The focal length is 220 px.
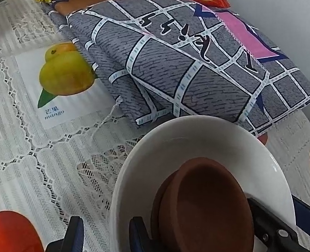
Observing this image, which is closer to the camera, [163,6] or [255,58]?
[163,6]

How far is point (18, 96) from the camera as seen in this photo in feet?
0.548

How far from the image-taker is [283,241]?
9.8 cm

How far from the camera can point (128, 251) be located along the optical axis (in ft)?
0.298

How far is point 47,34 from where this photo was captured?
22.0 cm

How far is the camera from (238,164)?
5.69 inches

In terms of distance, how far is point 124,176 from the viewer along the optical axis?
0.097m

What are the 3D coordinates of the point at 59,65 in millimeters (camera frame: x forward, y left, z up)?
(192, 86, 60)

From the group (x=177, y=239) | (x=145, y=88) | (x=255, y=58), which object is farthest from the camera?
(x=255, y=58)

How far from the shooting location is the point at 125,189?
0.099 meters

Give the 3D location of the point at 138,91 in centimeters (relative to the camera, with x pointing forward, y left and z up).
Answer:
(17.1, 1.2, 2.7)

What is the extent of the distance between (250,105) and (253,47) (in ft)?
0.581

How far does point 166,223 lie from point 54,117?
123 mm

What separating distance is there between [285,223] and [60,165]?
0.541 ft

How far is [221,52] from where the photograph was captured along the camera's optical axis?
0.239 meters

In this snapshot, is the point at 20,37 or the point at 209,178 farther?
the point at 20,37

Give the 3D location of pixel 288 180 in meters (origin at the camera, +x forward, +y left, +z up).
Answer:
(0.214, -0.154, -0.050)

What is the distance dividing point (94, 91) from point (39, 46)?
3.52 inches

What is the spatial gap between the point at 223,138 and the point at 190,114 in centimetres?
2.7

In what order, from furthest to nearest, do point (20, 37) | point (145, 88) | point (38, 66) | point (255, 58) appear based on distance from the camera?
point (255, 58) > point (20, 37) > point (38, 66) > point (145, 88)

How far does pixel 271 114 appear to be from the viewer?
0.746ft

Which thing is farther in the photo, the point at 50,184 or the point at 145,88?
the point at 145,88

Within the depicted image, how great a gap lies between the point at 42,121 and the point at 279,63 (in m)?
0.290
